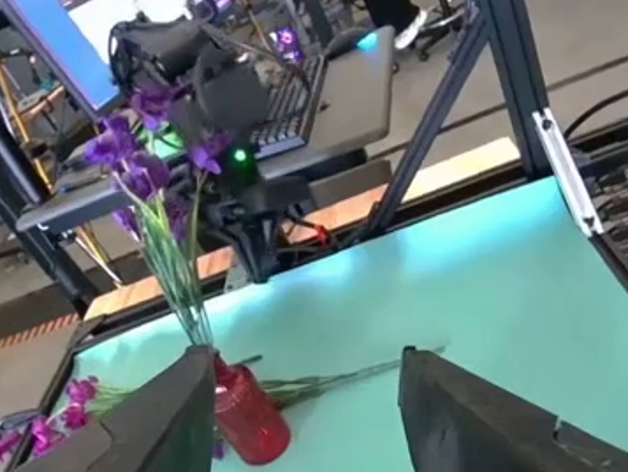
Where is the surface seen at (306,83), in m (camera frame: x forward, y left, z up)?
(1.248, 0.018, 0.325)

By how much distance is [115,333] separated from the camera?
0.851 meters

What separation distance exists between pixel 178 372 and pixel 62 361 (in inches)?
34.23

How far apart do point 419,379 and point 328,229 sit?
74.1 cm

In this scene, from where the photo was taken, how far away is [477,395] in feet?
0.278

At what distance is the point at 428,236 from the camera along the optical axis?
716 mm

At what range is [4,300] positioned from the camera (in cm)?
363.4

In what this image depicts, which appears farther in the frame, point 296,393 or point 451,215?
point 451,215

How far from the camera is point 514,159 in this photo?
0.773 meters

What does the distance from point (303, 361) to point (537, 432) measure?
58.3cm

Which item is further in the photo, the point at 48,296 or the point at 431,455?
the point at 48,296

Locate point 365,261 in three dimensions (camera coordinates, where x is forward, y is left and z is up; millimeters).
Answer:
(734, -63, -33)

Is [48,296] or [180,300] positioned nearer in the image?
[180,300]

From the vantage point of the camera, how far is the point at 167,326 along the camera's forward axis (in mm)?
797

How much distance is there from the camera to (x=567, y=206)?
2.192 ft

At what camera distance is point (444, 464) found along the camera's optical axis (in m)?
0.086

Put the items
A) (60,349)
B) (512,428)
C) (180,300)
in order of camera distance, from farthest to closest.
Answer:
(60,349)
(180,300)
(512,428)

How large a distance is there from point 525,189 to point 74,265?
7.683 feet

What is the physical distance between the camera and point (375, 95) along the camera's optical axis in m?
1.072

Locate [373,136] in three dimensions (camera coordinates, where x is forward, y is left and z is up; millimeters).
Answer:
(956, -95, 161)

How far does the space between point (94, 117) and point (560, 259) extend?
77.7 centimetres

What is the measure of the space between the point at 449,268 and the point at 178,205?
323 millimetres

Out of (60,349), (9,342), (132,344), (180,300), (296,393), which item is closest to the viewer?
(180,300)
